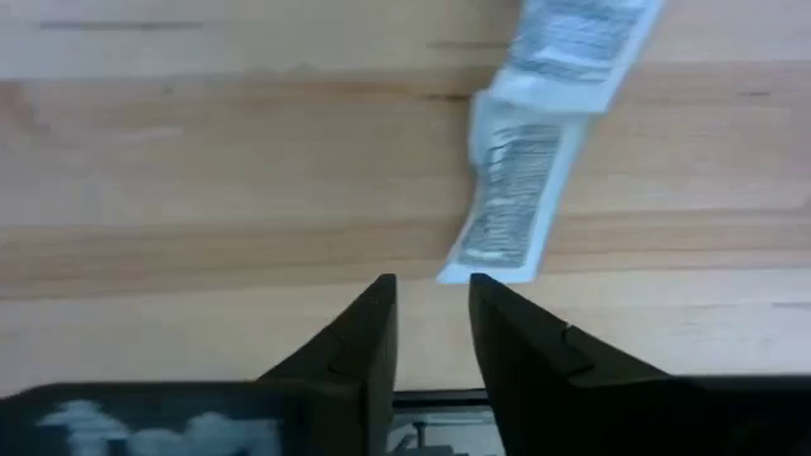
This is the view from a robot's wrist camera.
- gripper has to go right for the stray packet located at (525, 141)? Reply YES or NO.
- YES.
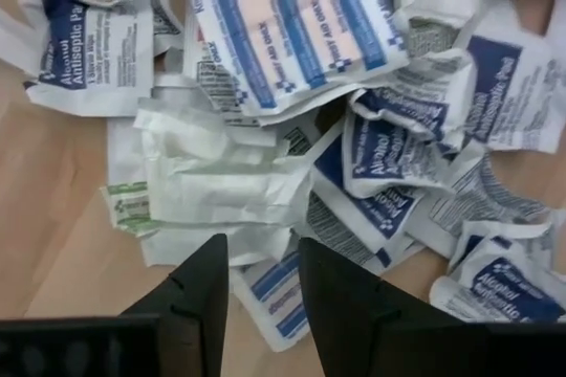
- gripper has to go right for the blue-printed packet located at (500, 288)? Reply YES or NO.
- YES.
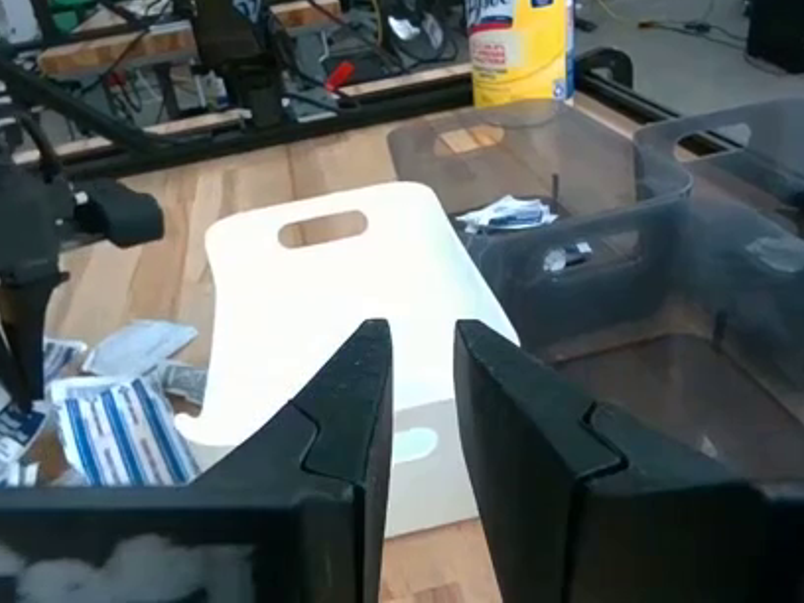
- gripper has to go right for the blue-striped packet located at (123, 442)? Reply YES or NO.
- NO.
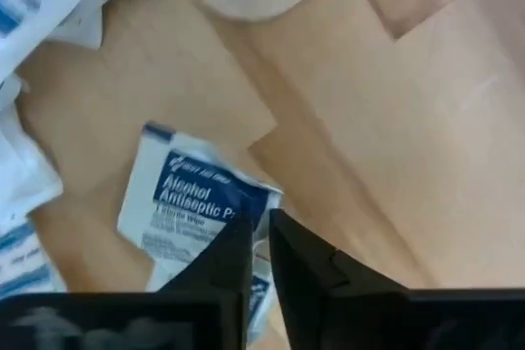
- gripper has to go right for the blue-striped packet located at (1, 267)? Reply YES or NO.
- NO.
